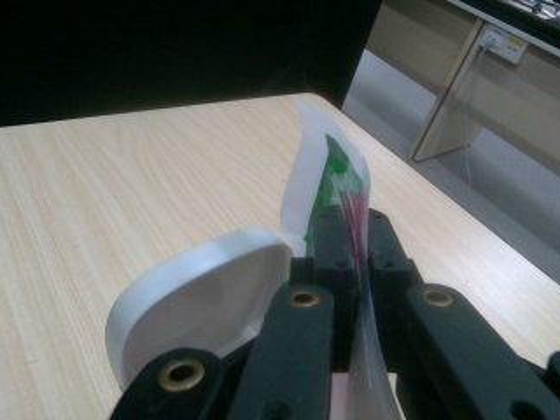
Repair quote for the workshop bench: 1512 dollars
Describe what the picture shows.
Black gripper jaws hold a whitish packet with green and pink markings over a pale wooden table, beside a white rounded object that looks like a lid or shallow dish.

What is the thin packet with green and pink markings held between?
The black gripper jaws

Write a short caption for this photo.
A black robotic gripper holds a thin packet above a light wood table.

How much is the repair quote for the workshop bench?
1512 dollars

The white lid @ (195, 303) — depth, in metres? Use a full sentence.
The depth of the white lid @ (195, 303) is 0.133 m.

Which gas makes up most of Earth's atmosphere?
Nitrogen

